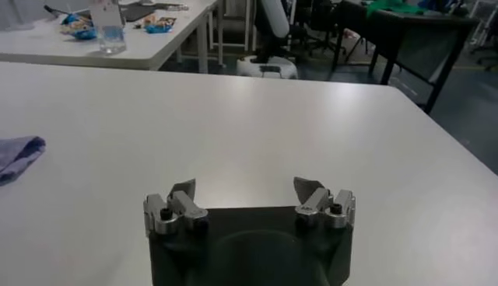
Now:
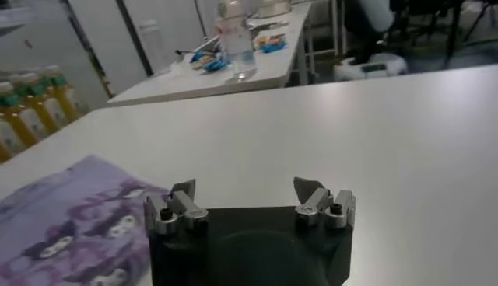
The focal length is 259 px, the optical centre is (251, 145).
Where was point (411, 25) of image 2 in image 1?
[311, 37]
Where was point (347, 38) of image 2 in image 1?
[257, 37]
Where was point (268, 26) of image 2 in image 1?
[167, 6]
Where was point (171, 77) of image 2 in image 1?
[31, 36]
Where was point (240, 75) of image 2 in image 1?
[108, 50]
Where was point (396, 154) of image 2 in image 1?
[192, 137]
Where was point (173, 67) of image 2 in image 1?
[38, 25]
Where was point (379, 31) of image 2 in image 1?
[278, 37]
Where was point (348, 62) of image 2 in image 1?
[250, 59]
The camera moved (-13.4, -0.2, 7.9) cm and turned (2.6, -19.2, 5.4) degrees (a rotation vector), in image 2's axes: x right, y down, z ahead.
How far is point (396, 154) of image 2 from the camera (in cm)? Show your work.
In image 1: (192, 137)
Lens distortion: small
With the camera's turn undone = (192, 137) rotated by (-2.6, 19.2, -5.4) degrees = (280, 150)
Disparity in x = 280 - 396 = -116 px
Pixels from centre = 280 - 251 = 29 px
Depth = (focal length * move right - pixels from centre * move ahead) / disparity = (259 * (-13.4) - 29 * 7.9) / (-116) = (-3470.6 - 229.1) / (-116) = -3699.7 / (-116) = 31.9 cm
